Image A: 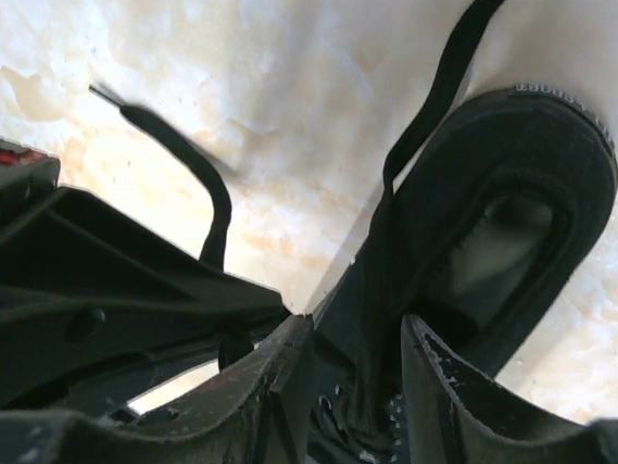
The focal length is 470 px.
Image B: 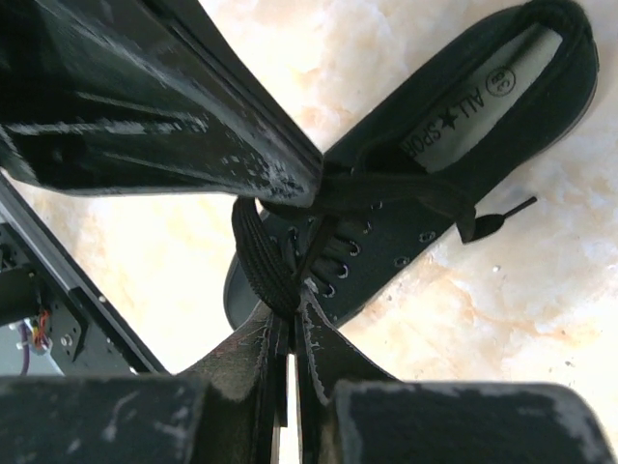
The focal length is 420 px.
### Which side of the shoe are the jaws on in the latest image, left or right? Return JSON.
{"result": "left"}

